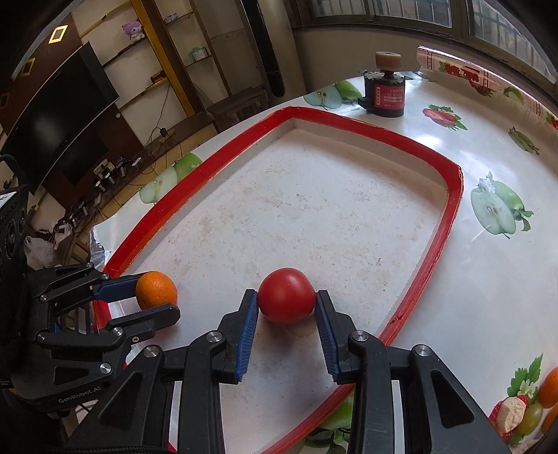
Q: Is the tomato at column 286, row 300 out past 20 centimeters from the camera? (yes/no)
A: No
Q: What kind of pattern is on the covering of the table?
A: The table is covered with a pale cloth printed with fruit and leaves.
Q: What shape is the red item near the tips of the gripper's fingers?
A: It is round, like a small ball.
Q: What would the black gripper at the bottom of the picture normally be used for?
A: It is used for grasping and picking up objects.
